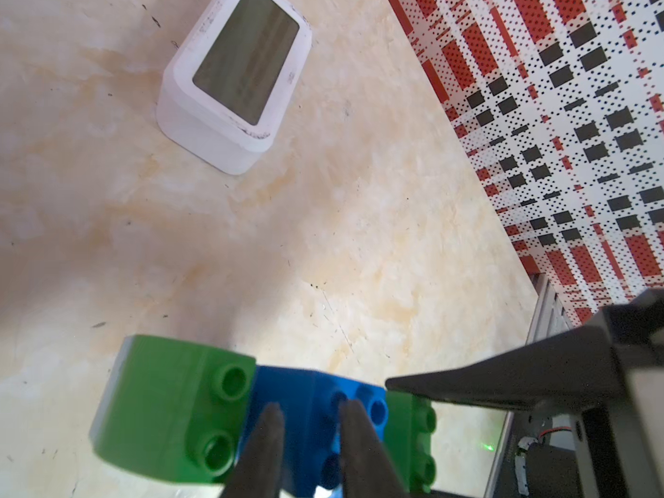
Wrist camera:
### Would a computed width ratio of the white clock over the green curved brick @ [171, 413] below one be a mistake?
yes

### If the image were rotated a full 360 degrees, which side would the white clock be on, right or left?
left

### Would the test x > width / 2 evaluate to true for the white clock?
no

### Relative to the green curved brick @ [171, 413], does the white clock belong to the foreground or the background of the shot?
the background

### If claim one is that the green curved brick @ [171, 413] is narrower than the white clock and claim two is that the green curved brick @ [171, 413] is wider than the white clock, which is accurate, claim two or claim one?
claim one

### Taking x to grow rightward, would the offset dx = x_centre - x_object for the green curved brick @ [171, 413] be positive or negative?
positive

